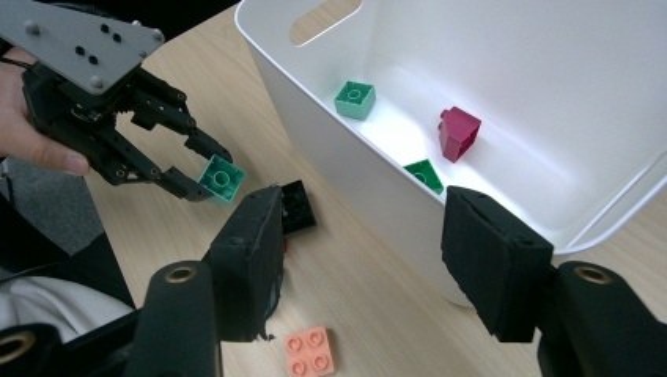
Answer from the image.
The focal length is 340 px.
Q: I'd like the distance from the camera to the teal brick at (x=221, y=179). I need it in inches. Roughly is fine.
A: 12 in
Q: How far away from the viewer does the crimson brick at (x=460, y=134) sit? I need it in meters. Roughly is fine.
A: 0.30 m
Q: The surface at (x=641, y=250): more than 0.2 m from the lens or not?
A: yes
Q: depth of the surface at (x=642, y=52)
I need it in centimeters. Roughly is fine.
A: 21 cm
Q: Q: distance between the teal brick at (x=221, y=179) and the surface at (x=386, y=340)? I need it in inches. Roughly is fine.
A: 7 in
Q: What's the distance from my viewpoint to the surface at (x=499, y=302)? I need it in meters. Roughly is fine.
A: 0.07 m
